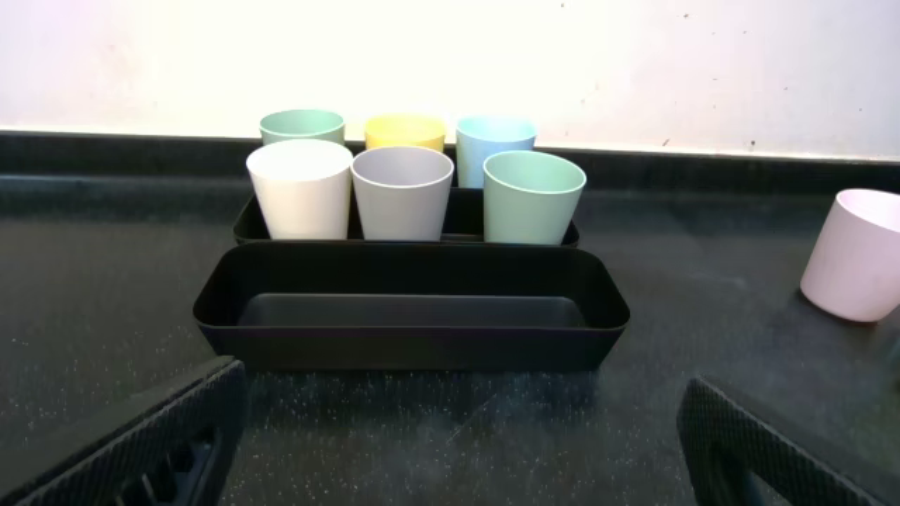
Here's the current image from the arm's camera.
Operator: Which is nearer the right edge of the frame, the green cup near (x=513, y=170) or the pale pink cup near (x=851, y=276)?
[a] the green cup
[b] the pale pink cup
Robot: b
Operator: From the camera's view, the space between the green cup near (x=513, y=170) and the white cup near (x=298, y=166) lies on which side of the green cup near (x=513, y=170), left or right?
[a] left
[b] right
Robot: a
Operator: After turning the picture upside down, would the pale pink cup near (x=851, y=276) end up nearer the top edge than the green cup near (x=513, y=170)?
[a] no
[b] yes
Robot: b
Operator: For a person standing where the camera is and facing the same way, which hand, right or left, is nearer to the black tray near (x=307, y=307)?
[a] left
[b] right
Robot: a
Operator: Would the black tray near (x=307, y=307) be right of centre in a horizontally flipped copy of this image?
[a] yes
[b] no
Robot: a
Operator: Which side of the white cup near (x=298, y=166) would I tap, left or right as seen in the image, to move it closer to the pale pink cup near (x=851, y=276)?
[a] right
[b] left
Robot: b
